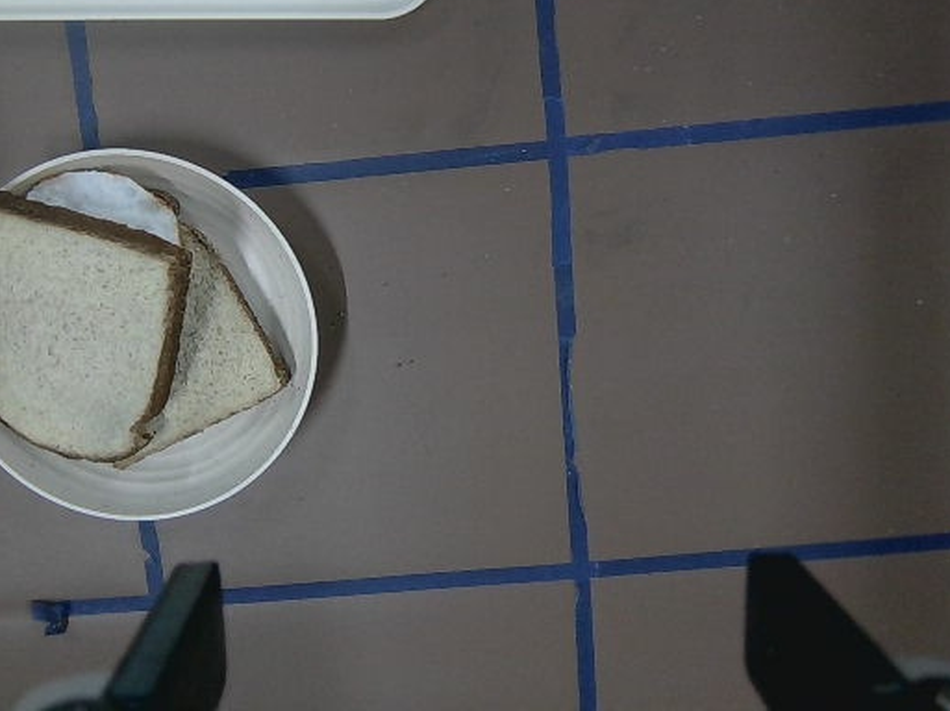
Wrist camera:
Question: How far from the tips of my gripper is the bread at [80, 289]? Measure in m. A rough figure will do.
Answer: 0.32

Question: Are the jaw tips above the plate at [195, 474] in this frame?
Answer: no

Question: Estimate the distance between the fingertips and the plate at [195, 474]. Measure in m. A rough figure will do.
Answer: 0.35

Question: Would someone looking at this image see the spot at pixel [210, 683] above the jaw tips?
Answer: no

